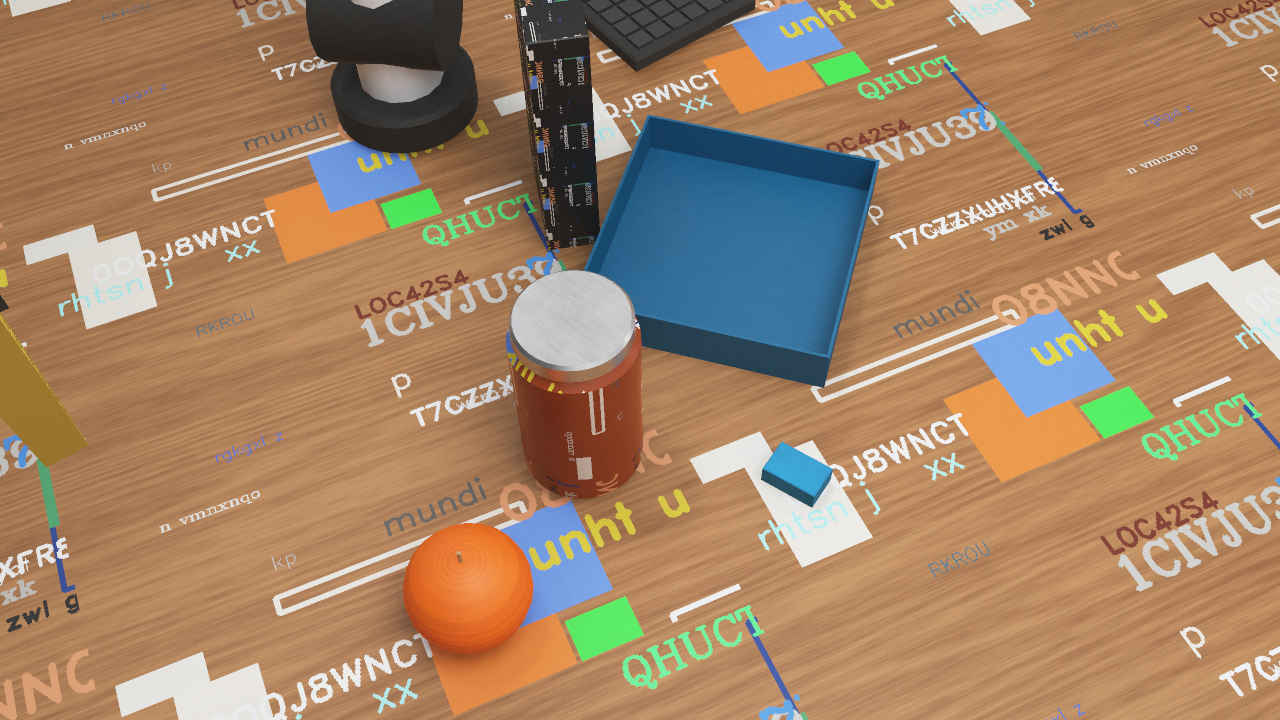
Range to the tray at <736, 246>?
a: 93.1cm
b: 135.5cm
a
distance camera the block at <796, 474>
a: 80.2cm
b: 161.6cm
a
Depth-wise, the jar at <577, 382> or the box at <560, 117>: which comes first?
a: the jar
b: the box
a
what is distance between the box at <560, 117> and the tray at <736, 246>
a: 26.4cm
b: 17.8cm
b
Can you see whether point <678, 592> or point <166, 38> is farther from the camera?
a: point <166, 38>
b: point <678, 592>
a
What is the true 3D distance from point <513, 604> to the block at <796, 474>?
a: 11.3cm
b: 20.5cm
b
